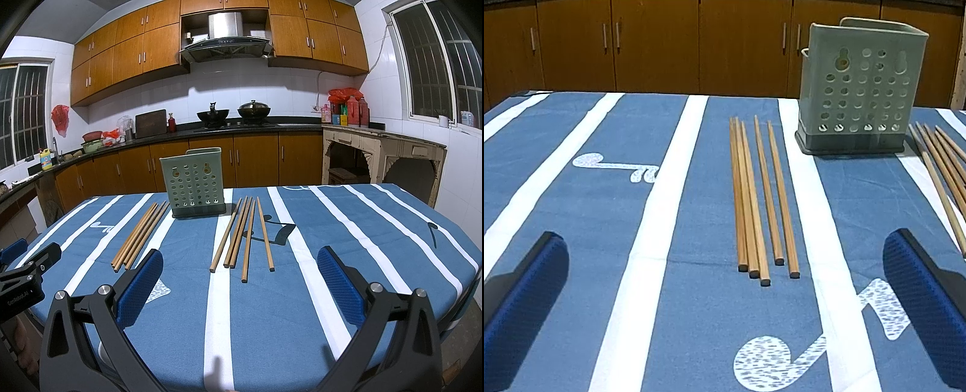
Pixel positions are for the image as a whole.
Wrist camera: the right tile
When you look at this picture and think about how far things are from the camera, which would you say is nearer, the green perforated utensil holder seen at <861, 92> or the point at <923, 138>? The green perforated utensil holder seen at <861, 92>
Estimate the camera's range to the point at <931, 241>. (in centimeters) 28.6 centimeters
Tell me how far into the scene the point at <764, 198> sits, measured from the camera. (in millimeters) 343 millimeters
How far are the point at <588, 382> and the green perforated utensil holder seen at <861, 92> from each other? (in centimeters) 36.1 centimeters
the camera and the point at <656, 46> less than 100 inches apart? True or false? True
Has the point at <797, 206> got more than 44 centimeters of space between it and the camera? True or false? False
